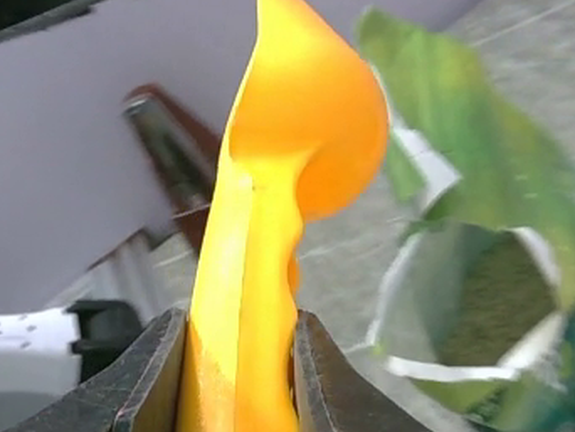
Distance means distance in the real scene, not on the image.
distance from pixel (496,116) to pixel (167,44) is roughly 487 millimetres
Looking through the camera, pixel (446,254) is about 444 millimetres away.
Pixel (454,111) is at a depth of 351 millimetres.
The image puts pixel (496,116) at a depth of 381 millimetres.
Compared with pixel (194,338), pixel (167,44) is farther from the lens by 639 millimetres.
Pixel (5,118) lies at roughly 737 millimetres from the camera.
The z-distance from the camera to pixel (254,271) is 140 millimetres.
